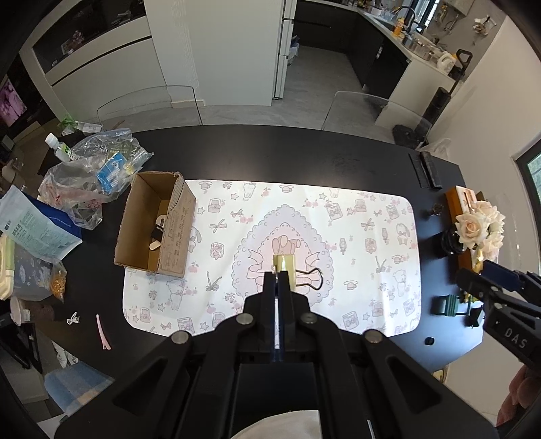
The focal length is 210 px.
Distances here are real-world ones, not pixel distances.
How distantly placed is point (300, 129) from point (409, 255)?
49.3 cm

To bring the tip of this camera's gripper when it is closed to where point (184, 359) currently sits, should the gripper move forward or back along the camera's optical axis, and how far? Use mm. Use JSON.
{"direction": "back", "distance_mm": 72}

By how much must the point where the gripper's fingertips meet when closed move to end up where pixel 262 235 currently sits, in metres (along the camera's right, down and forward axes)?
(-0.028, -0.007, 0.349)

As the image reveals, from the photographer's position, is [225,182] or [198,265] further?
[225,182]

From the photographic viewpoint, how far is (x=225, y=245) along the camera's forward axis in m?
0.47

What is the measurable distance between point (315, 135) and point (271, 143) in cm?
14.1

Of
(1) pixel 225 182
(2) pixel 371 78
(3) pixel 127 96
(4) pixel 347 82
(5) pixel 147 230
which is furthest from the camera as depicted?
(4) pixel 347 82

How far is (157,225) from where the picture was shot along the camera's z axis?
438 mm

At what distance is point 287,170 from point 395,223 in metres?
0.34

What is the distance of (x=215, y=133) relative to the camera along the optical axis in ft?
1.86

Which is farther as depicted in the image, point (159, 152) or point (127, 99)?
point (127, 99)

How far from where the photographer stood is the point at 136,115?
152.9 cm

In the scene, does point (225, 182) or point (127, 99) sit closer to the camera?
point (225, 182)

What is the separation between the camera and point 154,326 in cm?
38.8

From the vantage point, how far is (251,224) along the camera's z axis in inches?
19.08

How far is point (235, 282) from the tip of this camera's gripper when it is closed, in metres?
0.34

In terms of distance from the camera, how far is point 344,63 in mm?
2030

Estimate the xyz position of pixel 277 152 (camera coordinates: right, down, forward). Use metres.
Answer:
(0.006, -0.198, 0.557)

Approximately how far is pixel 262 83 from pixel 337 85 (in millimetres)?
967

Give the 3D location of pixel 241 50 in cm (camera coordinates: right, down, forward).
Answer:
(-23.5, -121.1, 106.1)

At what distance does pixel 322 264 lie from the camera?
0.47 m

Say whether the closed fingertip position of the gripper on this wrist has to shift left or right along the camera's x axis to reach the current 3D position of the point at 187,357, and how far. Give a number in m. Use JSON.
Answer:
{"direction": "left", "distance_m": 0.033}

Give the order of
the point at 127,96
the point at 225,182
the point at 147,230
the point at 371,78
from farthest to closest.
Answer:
the point at 371,78
the point at 127,96
the point at 225,182
the point at 147,230

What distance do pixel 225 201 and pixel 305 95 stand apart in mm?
1715

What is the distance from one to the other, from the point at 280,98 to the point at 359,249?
166.5 cm

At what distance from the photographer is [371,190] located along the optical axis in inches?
21.41

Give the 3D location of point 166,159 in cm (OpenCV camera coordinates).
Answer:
(-31.9, -18.6, 52.8)
